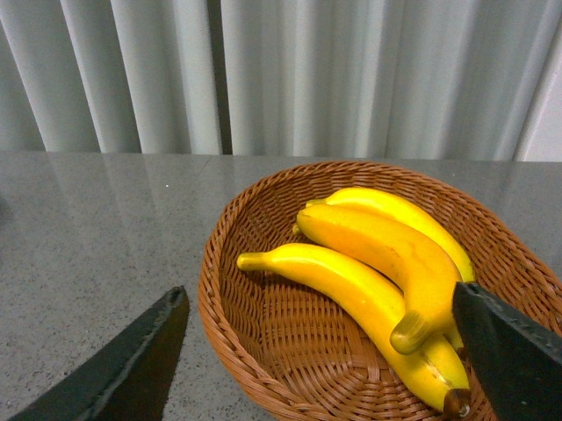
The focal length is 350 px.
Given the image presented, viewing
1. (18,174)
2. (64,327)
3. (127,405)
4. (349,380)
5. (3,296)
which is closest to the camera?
(127,405)

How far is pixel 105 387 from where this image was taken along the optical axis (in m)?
0.061

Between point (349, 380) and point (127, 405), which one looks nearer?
point (127, 405)

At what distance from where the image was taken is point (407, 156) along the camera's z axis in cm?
66.7

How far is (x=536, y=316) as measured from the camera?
24.2 cm

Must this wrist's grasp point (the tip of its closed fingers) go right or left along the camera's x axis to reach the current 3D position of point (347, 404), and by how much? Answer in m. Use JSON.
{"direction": "right", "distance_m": 0.034}

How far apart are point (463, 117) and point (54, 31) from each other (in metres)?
0.721

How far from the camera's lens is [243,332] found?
0.251 meters

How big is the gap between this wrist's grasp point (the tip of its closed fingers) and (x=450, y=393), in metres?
0.147

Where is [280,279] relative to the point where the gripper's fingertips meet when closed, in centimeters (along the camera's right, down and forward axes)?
(-0.9, 3.8, 22.9)

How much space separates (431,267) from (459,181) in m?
0.372

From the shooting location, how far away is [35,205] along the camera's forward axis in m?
0.481

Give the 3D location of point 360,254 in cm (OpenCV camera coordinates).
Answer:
(6.6, 3.4, 29.4)

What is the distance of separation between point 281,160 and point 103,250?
0.336 m

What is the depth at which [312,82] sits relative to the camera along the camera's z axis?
1.923 feet

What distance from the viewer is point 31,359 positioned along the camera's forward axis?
267 mm

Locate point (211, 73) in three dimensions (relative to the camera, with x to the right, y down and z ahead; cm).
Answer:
(-11.9, -24.0, 58.9)

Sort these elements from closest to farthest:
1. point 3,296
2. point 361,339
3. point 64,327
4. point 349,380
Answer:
point 349,380
point 361,339
point 64,327
point 3,296

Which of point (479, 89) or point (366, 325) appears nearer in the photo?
point (366, 325)

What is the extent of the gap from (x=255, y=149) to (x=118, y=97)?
265 millimetres

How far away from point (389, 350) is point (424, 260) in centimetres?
6.4

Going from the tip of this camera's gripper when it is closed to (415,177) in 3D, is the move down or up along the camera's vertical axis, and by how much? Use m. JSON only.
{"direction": "up", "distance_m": 0.065}

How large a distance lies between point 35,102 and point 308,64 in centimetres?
49.3

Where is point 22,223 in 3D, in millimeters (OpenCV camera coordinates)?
(-329, 11, 439)

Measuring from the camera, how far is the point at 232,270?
290mm

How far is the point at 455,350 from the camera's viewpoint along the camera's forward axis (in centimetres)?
22.8
